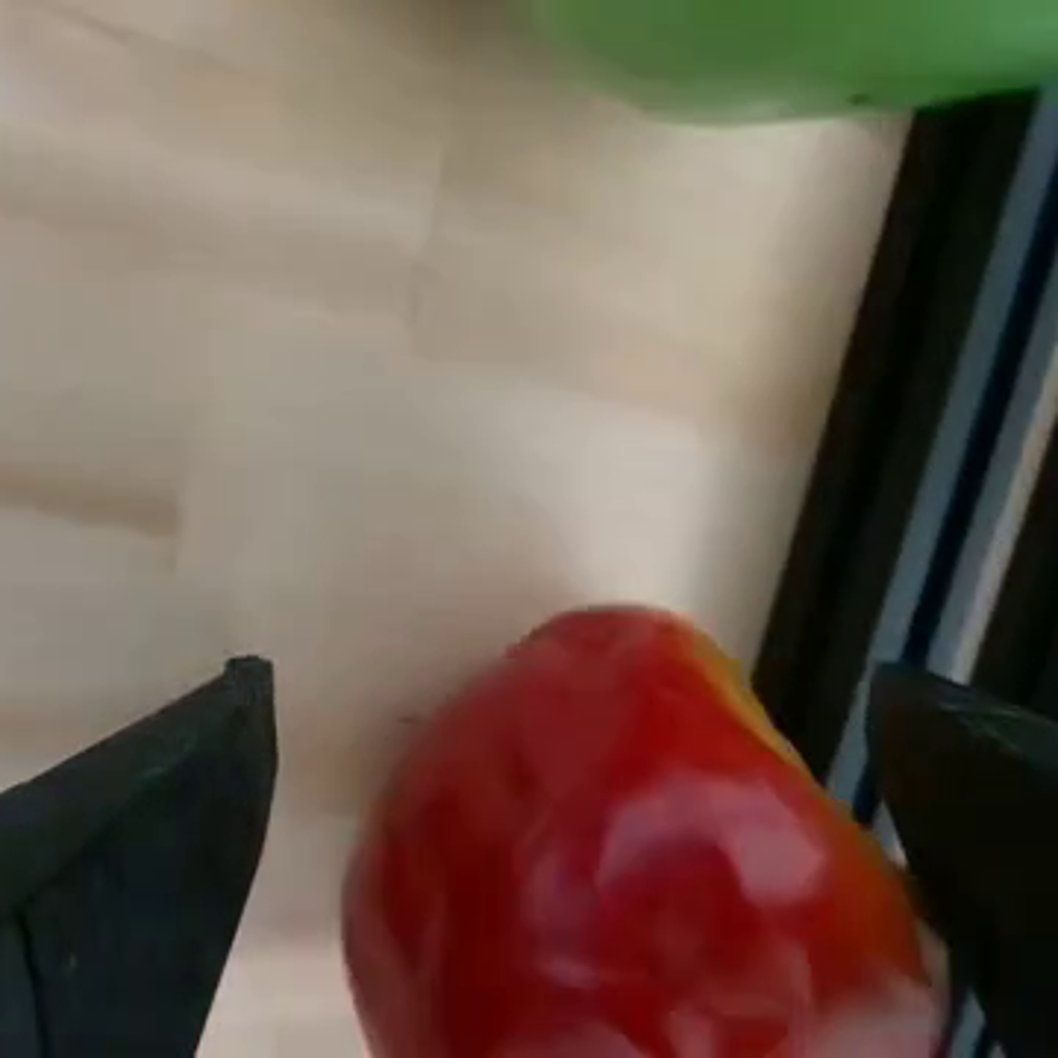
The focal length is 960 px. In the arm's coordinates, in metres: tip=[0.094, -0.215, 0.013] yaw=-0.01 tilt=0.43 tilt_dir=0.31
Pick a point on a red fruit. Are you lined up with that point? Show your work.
Red fruit: at (627, 853)
Where the gripper would land: (590, 695)
Offset right in the picture ≈ -0.008 m (as if seen from straight overhead; perspective puts the point's pixel right of the landing spot)
Offset up in the picture ≈ -0.006 m
Picture right, in the arm's axes = (cos(yaw), sin(yaw)) = (cos(-0.01), sin(-0.01)) = (1.000, -0.010)
Picture up, in the arm's axes = (-sin(yaw), cos(yaw)) = (0.010, 1.000)
Move = offset right × picture right + offset up × picture up = -0.008 × (1.000, -0.010) + (-0.006) × (0.010, 1.000) = (-0.008, -0.006) m
New position = tip + move = (0.094, -0.215) + (-0.008, -0.006) = (0.086, -0.221) m
Length of the move = √((-0.008)² + (-0.006)²) = 0.010 m
Lined up (within 0.02 m)? 0.010 < 0.02, so yes
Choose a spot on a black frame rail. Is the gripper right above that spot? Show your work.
Black frame rail: at (947, 442)
Where the gripper would land: (590, 695)
Offset right in the picture ≈ 0.057 m
Offset up in the picture ≈ 0.026 m
Picture right, in the arm's axes = (cos(yaw), sin(yaw)) = (cos(-0.01), sin(-0.01)) = (1.000, -0.010)
Picture up, in the arm's axes = (-sin(yaw), cos(yaw)) = (0.010, 1.000)
Move = offset right × picture right + offset up × picture up = 0.057 × (1.000, -0.010) + 0.026 × (0.010, 1.000) = (0.057, 0.025) m
New position = tip + move = (0.094, -0.215) + (0.057, 0.025) = (0.151, -0.190) m
Length of the move = √(0.057² + 0.025²) = 0.062 m
Lined up (within 0.02 m)? 0.062 ≥ 0.02, so no
